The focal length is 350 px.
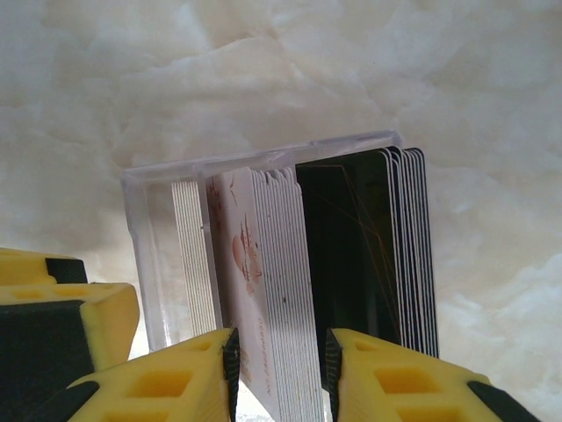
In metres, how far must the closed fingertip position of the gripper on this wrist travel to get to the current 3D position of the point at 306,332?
0.014

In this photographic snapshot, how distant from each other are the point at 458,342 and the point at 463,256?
43mm

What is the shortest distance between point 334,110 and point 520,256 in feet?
0.370

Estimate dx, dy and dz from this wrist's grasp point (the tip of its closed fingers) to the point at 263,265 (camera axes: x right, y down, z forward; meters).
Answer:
(-0.006, -0.020, 0.012)

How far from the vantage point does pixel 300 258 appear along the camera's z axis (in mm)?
104

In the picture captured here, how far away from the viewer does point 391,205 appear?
0.313 ft

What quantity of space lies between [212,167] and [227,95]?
36 mm

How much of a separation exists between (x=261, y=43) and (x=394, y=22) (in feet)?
0.207

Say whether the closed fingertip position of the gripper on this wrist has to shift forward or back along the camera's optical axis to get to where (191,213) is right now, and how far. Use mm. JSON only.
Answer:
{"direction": "forward", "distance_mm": 25}

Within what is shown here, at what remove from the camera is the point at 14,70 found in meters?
0.179

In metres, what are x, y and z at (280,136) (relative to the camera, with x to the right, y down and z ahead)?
(0.000, -0.038, 0.169)

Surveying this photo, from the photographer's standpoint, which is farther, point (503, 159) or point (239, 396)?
point (239, 396)

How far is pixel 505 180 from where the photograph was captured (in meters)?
0.161

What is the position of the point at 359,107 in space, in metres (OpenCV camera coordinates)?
(0.037, -0.051, 0.164)

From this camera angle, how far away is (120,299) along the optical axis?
0.116 meters

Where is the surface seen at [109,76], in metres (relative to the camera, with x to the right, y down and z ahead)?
(-0.088, -0.070, 0.174)

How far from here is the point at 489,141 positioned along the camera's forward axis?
16.0 centimetres

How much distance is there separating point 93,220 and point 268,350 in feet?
0.417

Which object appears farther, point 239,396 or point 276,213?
point 239,396

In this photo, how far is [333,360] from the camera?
8.4cm

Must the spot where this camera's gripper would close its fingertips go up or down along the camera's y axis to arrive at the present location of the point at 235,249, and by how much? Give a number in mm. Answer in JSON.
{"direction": "up", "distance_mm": 23}

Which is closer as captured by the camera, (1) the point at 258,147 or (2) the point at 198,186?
(2) the point at 198,186

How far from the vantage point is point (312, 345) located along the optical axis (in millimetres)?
106

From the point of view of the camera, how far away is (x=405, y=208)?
9.6cm

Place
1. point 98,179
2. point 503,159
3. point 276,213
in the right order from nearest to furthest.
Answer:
point 276,213, point 503,159, point 98,179

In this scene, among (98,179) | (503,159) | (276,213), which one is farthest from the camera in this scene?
(98,179)

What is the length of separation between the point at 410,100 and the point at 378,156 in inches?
3.22
